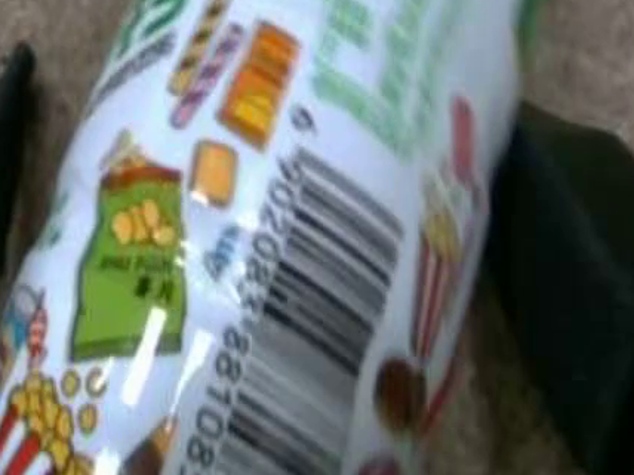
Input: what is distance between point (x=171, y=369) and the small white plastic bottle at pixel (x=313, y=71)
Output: 34 mm
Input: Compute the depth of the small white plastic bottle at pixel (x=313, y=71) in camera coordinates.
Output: 95 mm
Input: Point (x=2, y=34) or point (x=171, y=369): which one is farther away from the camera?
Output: point (x=2, y=34)
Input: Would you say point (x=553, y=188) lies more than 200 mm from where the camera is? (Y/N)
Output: N
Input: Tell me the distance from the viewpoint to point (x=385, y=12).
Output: 100 mm
